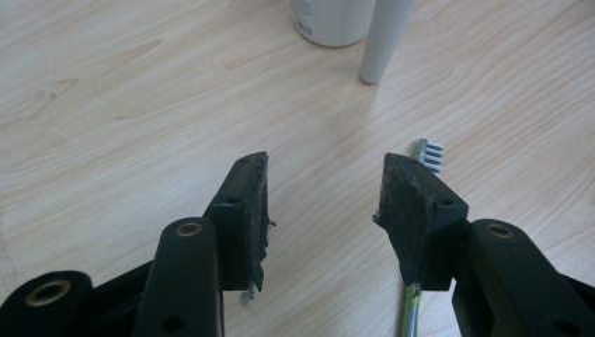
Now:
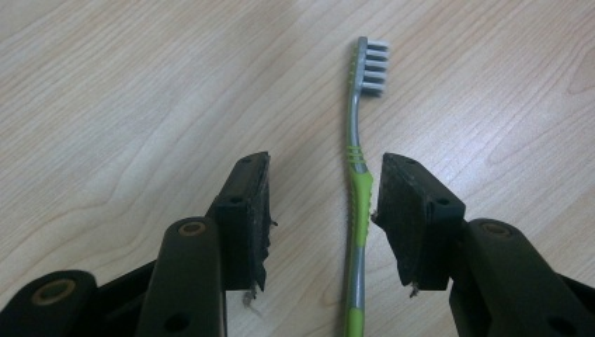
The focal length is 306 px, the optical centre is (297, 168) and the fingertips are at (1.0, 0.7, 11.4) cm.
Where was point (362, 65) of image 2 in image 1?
[423, 158]
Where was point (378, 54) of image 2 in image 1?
[435, 151]
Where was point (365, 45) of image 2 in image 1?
[425, 144]
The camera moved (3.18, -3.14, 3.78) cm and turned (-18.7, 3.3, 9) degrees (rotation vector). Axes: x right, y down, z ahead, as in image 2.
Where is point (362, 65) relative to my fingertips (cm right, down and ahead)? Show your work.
In image 1: (423, 158)
Lens distortion: small
With the camera's turn undone = (423, 158) rotated by (18.7, -3.3, -9) degrees = (400, 35)
Shift in x = 400 − 362 = 38 px
Pixels from centre = 400 − 297 = 103 px
Depth = (focal length × move right − pixels from centre × move ahead) / shift = (306 × 3.18 − 103 × 3.78) / 38 = (973.08 − 389.34) / 38 = 583.74 / 38 = 15.4 cm
Right of the camera = (x − centre x) × depth / focal length = (362 − 297) × 15.4 / 306 = 3.3 cm
Down from the camera = (y − centre y) × depth / focal length = (65 − 168) × 15.4 / 306 = -5.2 cm
Offset = (right, down, depth) − fingertips = (3.3, -5.2, 15.4) − (1.0, 0.7, 11.4) = (2.3, -5.9, 4.0) cm
Would the fingertips close on that exact spot? no
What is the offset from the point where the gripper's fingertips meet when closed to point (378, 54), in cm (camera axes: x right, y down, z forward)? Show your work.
In image 1: (435, 151)
Lens distortion: small
With the camera's turn undone = (435, 151) rotated by (18.7, -3.3, -9) degrees = (412, 25)
Shift in x = 412 − 378 = 34 px
Pixels from centre = 412 − 297 = 115 px
Depth = (focal length × move right − pixels from centre × move ahead) / shift = (306 × 3.18 − 115 × 3.78) / 34 = (973.08 − 434.7) / 34 = 538.38 / 34 = 15.8 cm
Right of the camera = (x − centre x) × depth / focal length = (378 − 297) × 15.8 / 306 = 4.2 cm
Down from the camera = (y − centre y) × depth / focal length = (54 − 168) × 15.8 / 306 = -5.9 cm
Offset = (right, down, depth) − fingertips = (4.2, -5.9, 15.8) − (1.0, 0.7, 11.4) = (3.2, -6.6, 4.4) cm
Would the fingertips close on that exact spot? no
